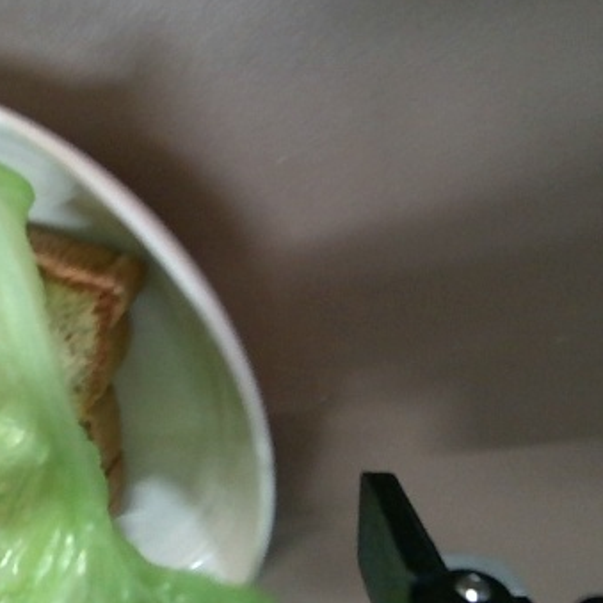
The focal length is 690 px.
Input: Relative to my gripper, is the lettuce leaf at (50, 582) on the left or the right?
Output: Left
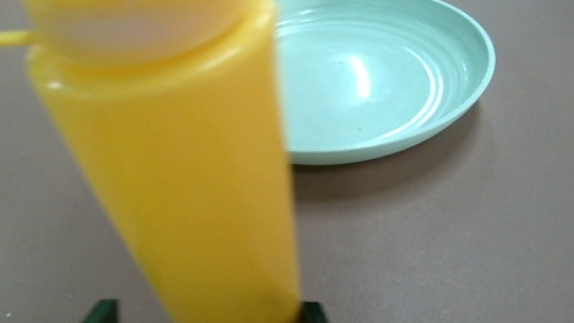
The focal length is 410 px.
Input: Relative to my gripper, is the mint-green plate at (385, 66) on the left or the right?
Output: Right
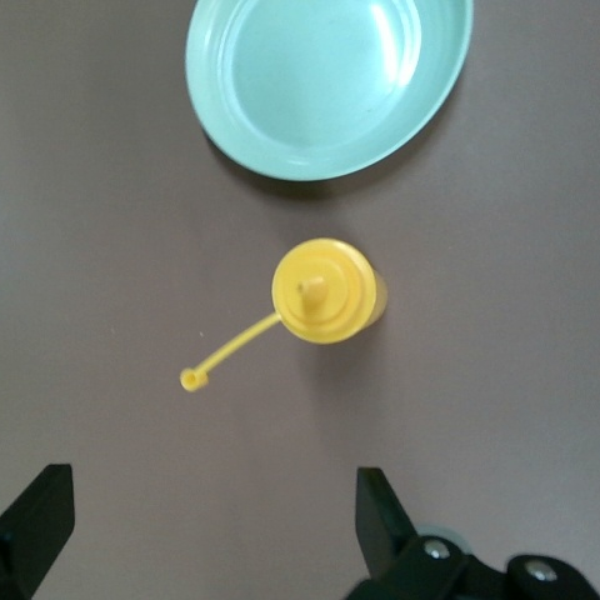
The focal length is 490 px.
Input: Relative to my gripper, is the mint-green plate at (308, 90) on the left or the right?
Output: Right
